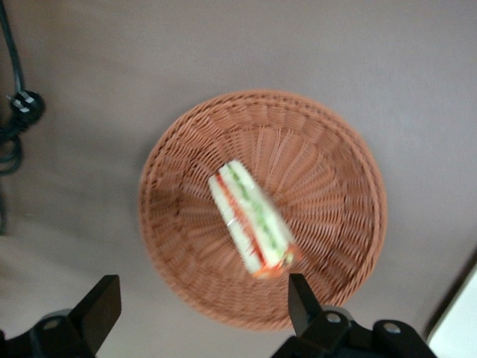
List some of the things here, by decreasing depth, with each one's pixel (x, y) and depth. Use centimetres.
1. black power cord: [27, 107], 38.1 cm
2. brown wicker basket: [320, 174], 36.0 cm
3. wrapped sandwich: [265, 244], 27.2 cm

